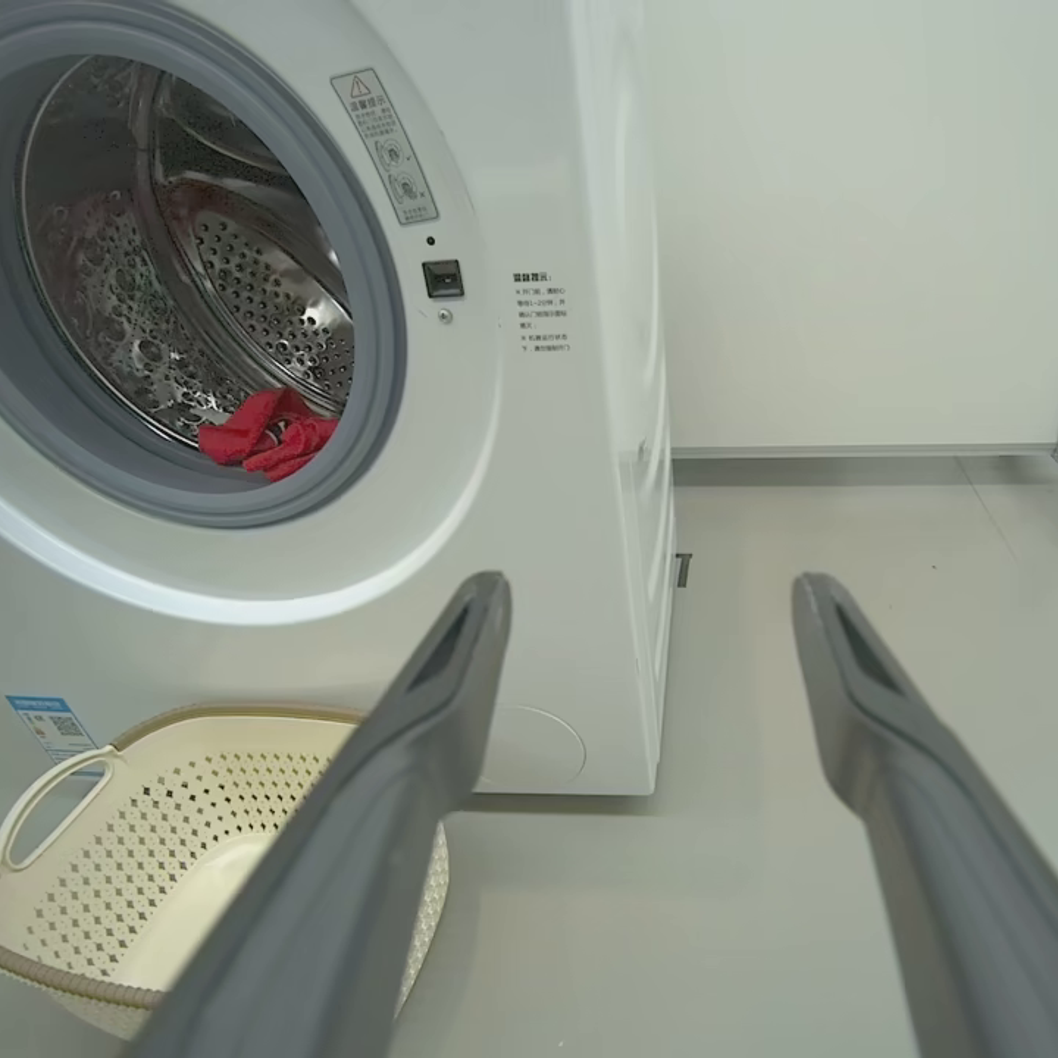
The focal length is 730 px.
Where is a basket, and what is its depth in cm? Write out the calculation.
Position in the image: (84, 916)
Edges: (30, 983), (227, 705)
Apparent size = √((227 − 30)² + (983 − 705)²) = 341 px
Physical size ≈ 21.5 cm
Depth = focal length × physical size / apparent size = 730 × 21.5 / 341 = 46.0 cm
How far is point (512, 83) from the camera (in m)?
0.34
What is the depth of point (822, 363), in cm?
97.8
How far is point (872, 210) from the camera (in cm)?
86.5
